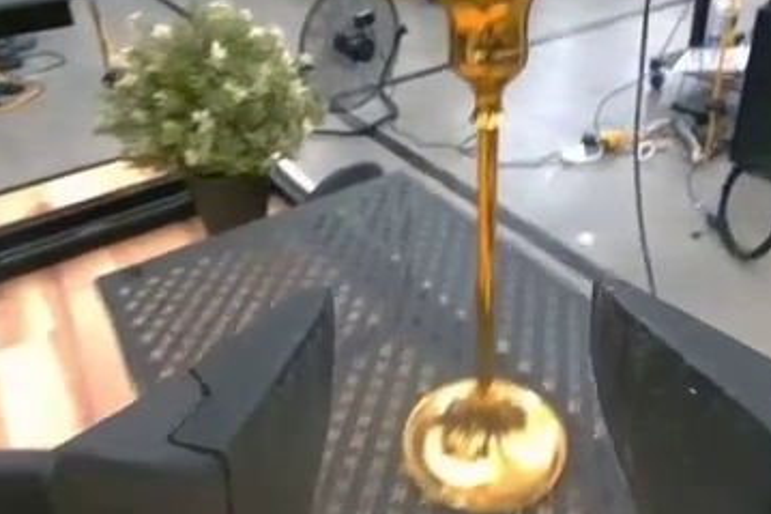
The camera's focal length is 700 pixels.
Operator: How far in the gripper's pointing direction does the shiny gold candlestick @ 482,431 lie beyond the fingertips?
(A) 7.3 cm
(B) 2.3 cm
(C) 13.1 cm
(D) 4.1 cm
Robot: (C)
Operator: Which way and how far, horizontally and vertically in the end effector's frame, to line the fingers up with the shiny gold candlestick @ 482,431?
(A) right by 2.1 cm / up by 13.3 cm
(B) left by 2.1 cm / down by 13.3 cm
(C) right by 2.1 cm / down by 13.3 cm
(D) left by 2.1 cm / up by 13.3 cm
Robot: (C)
